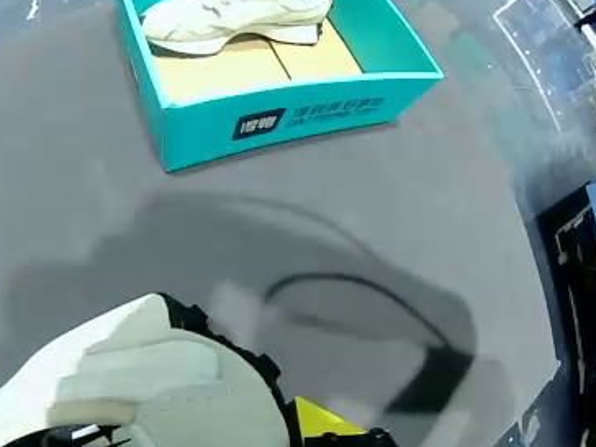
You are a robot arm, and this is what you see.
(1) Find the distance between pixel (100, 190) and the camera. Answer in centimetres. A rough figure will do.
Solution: 37 cm
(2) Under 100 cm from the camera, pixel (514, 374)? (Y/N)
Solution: Y
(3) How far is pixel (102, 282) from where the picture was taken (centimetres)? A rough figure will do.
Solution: 34 cm
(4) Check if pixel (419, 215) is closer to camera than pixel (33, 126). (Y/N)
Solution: N
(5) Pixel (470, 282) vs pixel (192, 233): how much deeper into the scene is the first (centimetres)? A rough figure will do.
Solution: 14 cm
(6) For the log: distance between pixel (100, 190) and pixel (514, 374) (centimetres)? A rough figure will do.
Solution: 75 cm
